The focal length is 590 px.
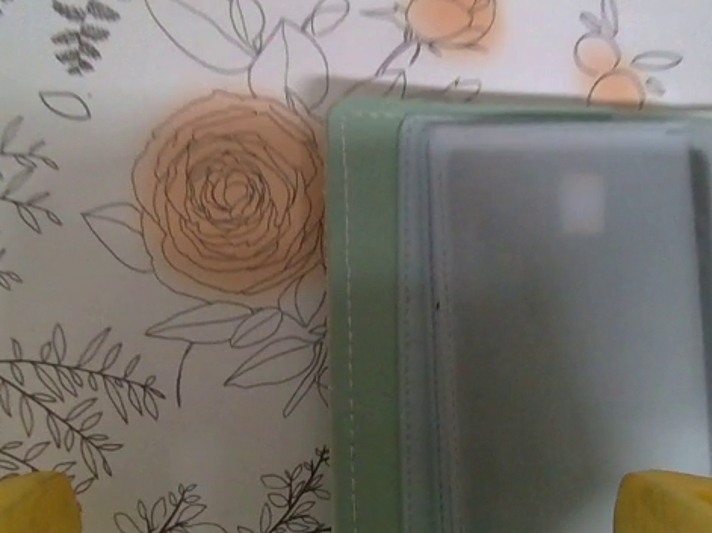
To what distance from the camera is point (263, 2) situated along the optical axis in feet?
0.38

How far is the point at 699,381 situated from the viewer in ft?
0.39

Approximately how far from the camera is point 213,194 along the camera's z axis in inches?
4.43

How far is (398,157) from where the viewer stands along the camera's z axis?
112 millimetres

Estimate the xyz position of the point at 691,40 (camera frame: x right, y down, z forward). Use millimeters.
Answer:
(72, -49, 126)

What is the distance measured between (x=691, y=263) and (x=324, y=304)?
7.6cm

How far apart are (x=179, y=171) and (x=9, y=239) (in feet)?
0.11

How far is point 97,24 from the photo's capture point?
0.11m

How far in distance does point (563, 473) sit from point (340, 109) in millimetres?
83

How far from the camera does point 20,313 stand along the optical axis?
10.7cm

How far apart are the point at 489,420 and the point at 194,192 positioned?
7.1 centimetres

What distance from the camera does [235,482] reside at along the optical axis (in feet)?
0.36

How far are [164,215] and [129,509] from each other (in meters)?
0.06

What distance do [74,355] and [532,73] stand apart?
106mm

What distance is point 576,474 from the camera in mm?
113

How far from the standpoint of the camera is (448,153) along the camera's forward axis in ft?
0.37

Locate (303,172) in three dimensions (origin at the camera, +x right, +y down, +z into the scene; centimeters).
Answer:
(-1.0, -1.8, 11.5)

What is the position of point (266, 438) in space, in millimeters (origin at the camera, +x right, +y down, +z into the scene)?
(-17, 33, 111)
